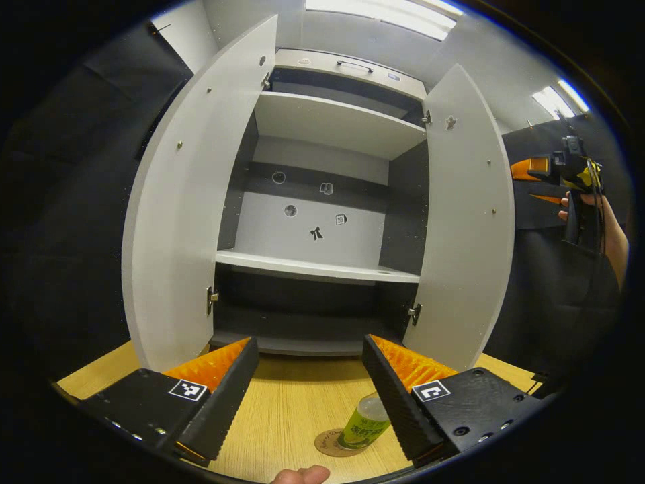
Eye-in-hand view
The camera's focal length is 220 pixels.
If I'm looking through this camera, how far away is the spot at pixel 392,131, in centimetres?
51 cm
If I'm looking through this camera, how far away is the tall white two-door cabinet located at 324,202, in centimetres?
68 cm
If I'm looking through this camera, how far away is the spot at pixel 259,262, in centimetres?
39 cm
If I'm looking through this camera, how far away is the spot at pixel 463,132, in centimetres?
34 cm
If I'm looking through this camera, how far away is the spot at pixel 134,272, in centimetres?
12 cm
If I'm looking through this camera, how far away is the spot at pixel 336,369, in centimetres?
54 cm
